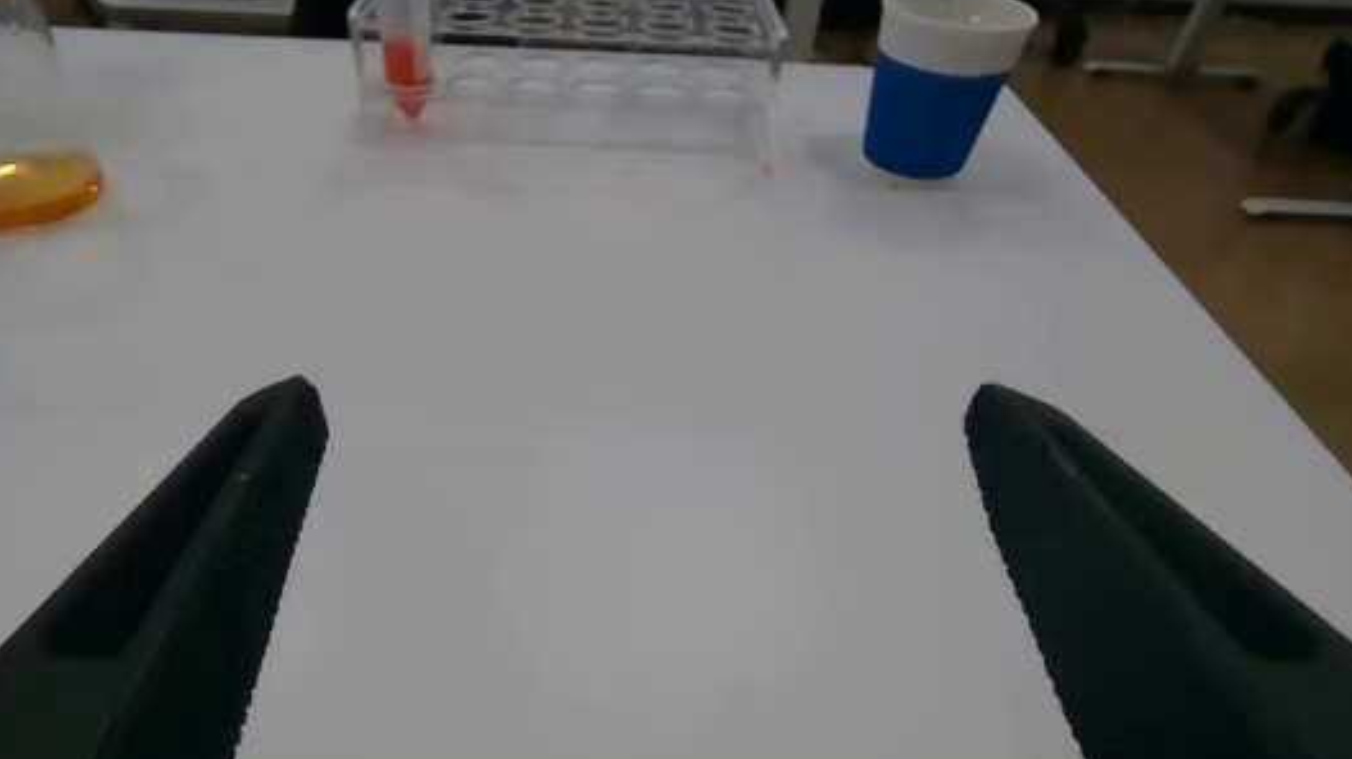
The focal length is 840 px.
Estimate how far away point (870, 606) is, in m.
0.271
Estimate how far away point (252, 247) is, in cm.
41.2
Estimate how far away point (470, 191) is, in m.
0.462
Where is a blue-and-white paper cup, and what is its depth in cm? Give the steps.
Location: (953, 39)
Edge pixels: (876, 74), (998, 90)
Size in pixels = sqrt((998 - 876)^2 + (90 - 74)^2) = 123 px
Real size: about 6.3 cm
Depth = focal length * real size / size in pixels = 840 * 6.3 / 123 = 43.0 cm
